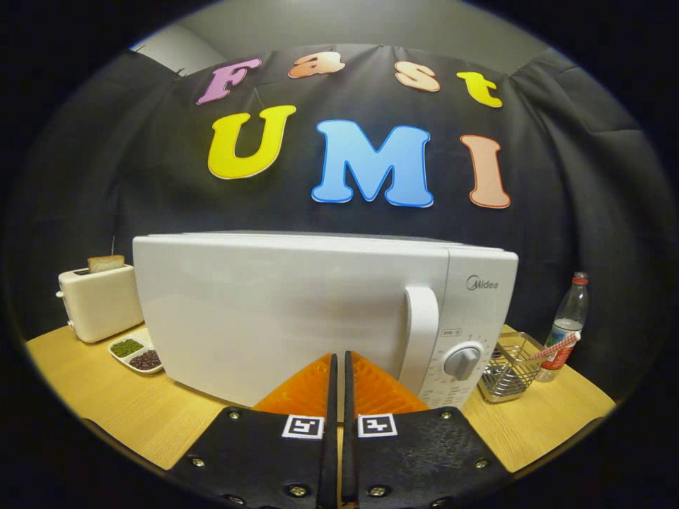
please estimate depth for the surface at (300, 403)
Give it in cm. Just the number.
8.1
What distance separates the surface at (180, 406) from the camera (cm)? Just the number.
18.3
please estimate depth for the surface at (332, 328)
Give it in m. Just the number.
0.166
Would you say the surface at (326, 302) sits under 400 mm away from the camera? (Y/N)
Y
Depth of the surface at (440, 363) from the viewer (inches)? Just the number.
6.5
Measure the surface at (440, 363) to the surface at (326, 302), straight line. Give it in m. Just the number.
0.117
